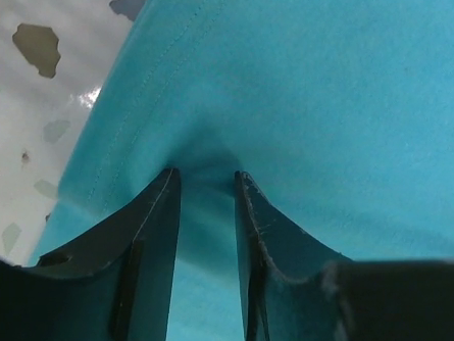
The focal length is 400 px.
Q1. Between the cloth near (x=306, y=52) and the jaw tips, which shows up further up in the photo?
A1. The cloth near (x=306, y=52).

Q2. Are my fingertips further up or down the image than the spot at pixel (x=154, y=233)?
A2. Up.

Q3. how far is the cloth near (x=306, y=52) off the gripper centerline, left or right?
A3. Right 3.5 centimetres.

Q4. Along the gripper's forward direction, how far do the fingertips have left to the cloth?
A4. 2.6 centimetres.

